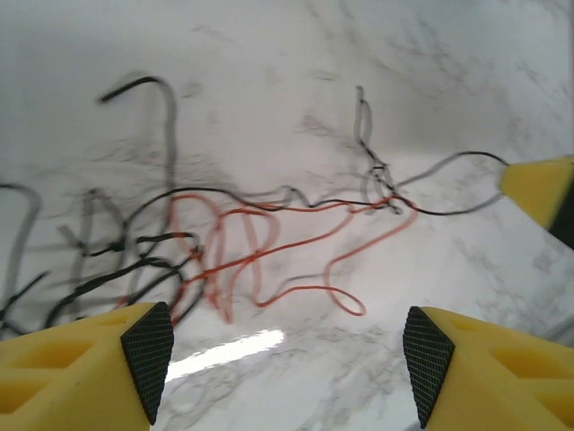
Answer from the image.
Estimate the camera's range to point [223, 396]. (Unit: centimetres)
20.8
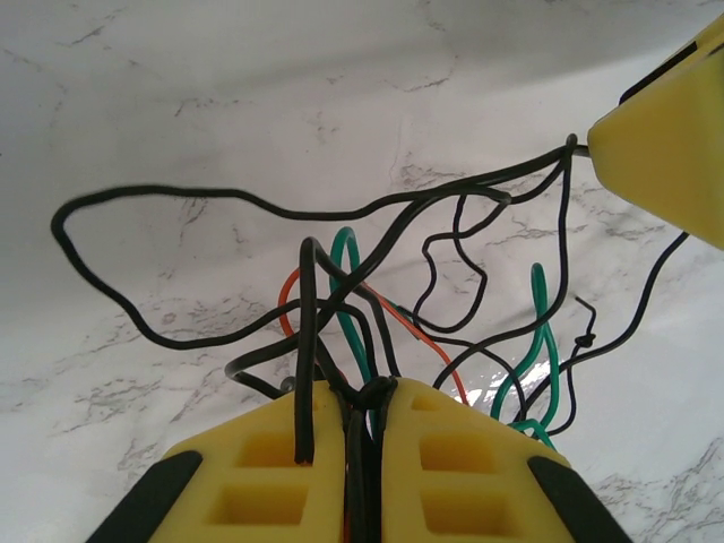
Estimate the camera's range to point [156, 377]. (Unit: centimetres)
17.2
